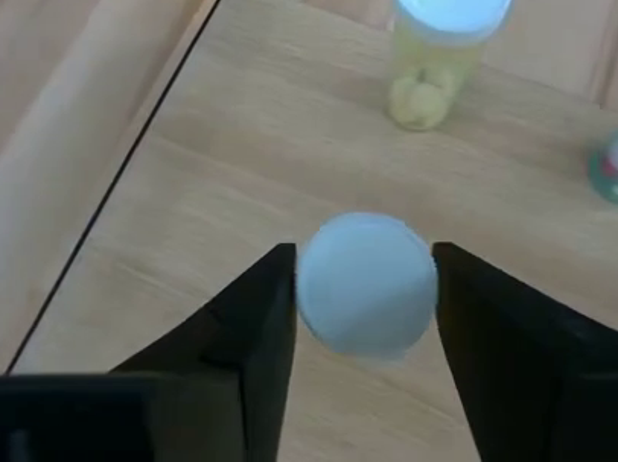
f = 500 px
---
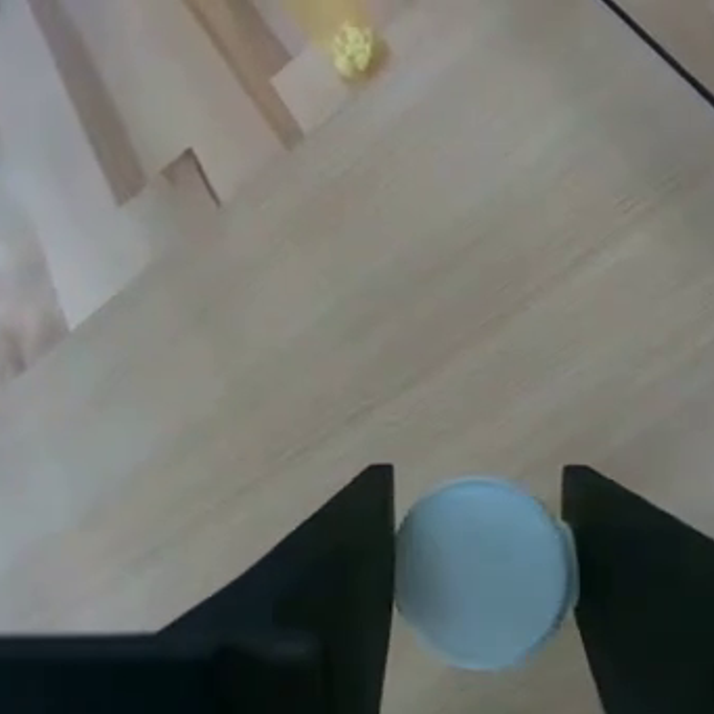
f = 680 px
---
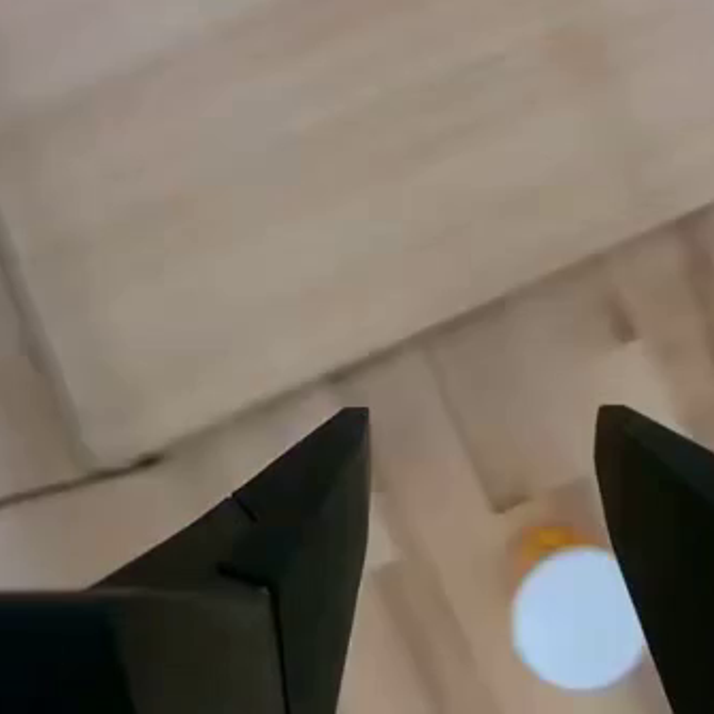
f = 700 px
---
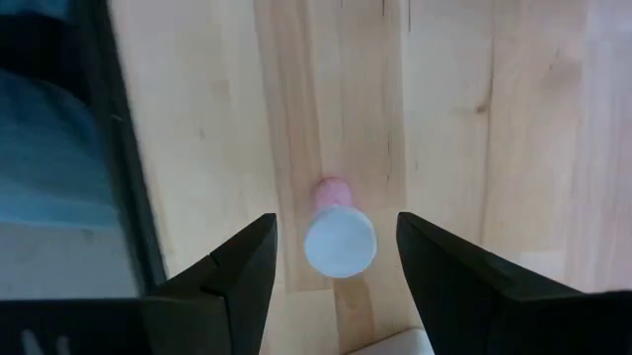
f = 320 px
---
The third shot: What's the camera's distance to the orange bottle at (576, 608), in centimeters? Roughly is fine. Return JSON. {"estimate_cm": 23}
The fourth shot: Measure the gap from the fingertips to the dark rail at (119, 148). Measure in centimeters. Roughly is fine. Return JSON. {"estimate_cm": 14}
